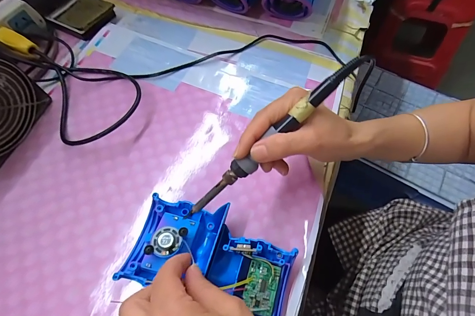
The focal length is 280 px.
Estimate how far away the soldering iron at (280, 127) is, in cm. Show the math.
Edge pixels: (191, 208), (372, 64)
True size across the line of sight ≈ 20.7 cm
Size in pixels = √((372 − 191)² + (208 − 64)²) = 231 px
Distance = focal length × true size ÷ size in pixels = 280 × 20.7 ÷ 231 = 25.1 cm
